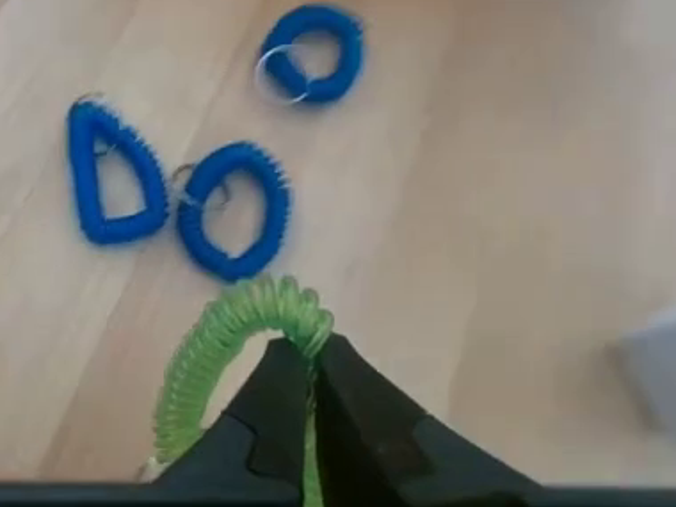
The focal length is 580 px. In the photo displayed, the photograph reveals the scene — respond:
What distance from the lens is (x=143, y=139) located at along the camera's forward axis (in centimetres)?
22.9

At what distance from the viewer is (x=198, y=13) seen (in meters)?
0.258

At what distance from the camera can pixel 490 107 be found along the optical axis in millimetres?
305

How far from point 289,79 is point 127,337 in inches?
5.16

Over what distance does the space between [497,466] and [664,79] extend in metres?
0.357

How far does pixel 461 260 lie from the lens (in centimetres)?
27.1

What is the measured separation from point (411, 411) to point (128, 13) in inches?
9.16

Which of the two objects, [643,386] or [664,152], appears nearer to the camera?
[643,386]

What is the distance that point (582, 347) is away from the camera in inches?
11.06

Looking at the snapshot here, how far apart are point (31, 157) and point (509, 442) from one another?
0.226m

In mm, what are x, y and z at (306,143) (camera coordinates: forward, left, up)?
(259, 15, 48)

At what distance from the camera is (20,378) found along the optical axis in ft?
0.610

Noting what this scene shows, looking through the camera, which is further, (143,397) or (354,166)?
(354,166)

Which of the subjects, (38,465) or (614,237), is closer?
(38,465)

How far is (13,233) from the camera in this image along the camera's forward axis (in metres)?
0.199

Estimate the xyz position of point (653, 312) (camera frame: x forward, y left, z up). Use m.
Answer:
(0.303, -0.150, -0.029)

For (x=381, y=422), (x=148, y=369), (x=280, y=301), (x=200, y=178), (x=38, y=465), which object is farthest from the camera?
(x=200, y=178)

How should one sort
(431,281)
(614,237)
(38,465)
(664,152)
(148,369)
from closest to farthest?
(38,465)
(148,369)
(431,281)
(614,237)
(664,152)

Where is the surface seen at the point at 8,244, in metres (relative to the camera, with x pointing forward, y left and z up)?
(0.198, 0.121, 0.004)

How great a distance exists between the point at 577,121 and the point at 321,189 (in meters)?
0.152

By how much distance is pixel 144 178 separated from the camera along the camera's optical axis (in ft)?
0.716

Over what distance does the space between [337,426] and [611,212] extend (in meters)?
0.273

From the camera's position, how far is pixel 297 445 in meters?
0.067
